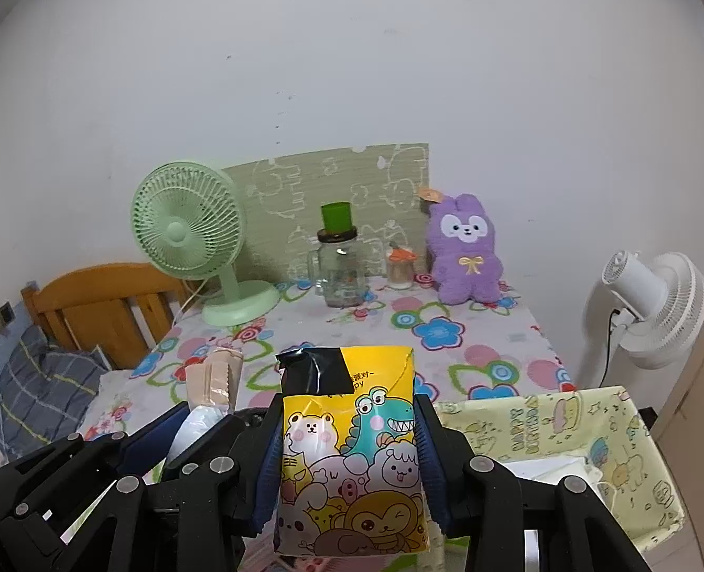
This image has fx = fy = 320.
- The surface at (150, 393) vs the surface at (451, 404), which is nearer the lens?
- the surface at (451, 404)
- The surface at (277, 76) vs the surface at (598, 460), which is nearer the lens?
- the surface at (598, 460)
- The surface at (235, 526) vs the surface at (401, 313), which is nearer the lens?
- the surface at (235, 526)
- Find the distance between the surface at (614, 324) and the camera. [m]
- around 0.55 m
